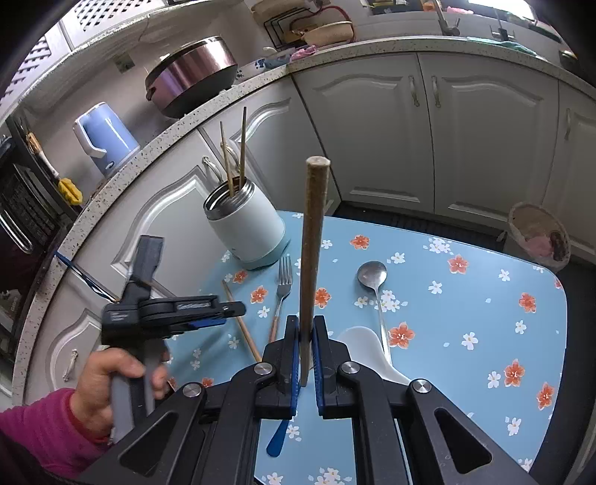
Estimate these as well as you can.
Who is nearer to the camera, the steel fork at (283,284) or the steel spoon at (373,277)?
the steel spoon

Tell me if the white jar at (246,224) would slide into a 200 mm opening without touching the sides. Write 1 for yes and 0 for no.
1

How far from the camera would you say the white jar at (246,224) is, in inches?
12.4 in

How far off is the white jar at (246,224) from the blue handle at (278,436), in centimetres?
27.8 cm

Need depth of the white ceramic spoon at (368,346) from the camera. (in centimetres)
22.9 cm

